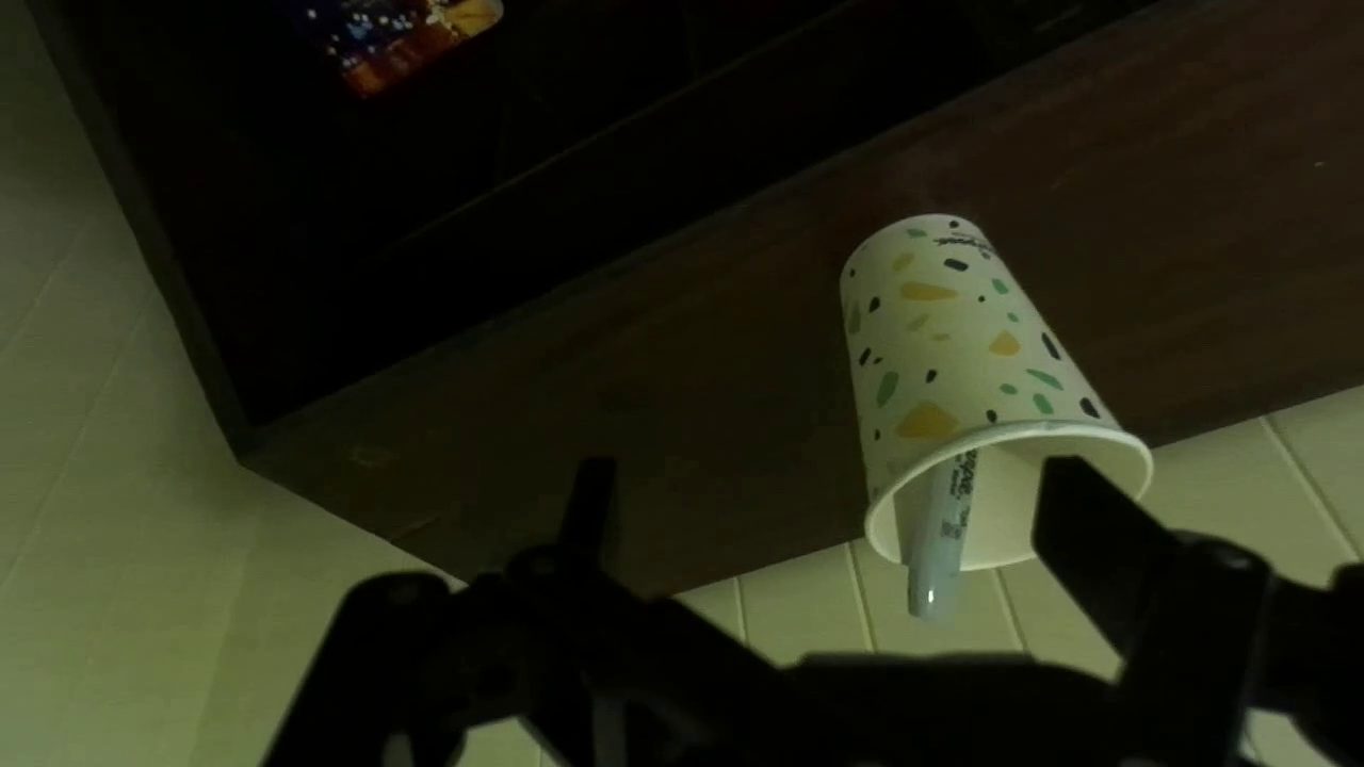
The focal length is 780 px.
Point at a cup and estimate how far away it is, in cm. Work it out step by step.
Position in the image: (968, 379)
Edges: (865, 472), (1051, 330)
Apparent size = √((1051 - 865)² + (472 - 330)²) = 234 px
True size ≈ 7.5 cm
Depth = focal length · true size / apparent size = 780 · 7.5 / 234 = 25.0 cm
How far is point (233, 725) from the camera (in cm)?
74.9
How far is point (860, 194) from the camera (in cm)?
28.7
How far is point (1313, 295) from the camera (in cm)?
35.1
